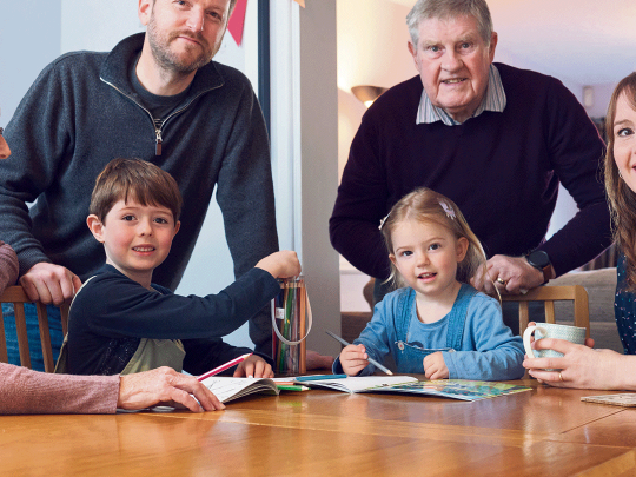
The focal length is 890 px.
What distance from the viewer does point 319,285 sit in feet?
9.17

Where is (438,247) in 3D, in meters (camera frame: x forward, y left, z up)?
(1.91, -0.26, -0.02)

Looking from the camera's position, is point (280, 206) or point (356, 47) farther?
point (356, 47)

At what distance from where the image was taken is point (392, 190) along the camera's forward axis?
233 cm

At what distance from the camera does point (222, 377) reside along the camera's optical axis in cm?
149

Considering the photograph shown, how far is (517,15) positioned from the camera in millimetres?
5990

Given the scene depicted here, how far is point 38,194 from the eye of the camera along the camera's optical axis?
6.64 ft

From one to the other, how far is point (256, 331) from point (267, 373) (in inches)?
12.7

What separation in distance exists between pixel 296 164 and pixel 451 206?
0.79 m

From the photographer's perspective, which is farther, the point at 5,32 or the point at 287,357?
the point at 5,32

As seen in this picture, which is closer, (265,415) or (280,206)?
(265,415)

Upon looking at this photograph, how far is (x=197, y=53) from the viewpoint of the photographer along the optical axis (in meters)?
1.92

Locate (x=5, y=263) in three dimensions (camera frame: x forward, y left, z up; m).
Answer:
(1.54, 0.55, -0.04)

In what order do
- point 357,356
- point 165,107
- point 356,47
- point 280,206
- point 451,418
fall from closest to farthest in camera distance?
1. point 451,418
2. point 357,356
3. point 165,107
4. point 280,206
5. point 356,47

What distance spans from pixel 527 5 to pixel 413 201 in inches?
165

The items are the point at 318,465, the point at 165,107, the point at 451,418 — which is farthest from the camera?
the point at 165,107

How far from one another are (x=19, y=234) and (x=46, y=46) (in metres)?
1.66

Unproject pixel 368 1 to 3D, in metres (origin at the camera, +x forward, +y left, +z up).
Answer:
(5.54, -0.31, 1.48)

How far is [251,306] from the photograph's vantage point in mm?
1567

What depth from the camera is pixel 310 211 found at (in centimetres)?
273

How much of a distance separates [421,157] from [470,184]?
145 mm

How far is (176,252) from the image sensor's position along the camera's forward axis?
2089mm

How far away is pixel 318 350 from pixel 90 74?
1.18 metres
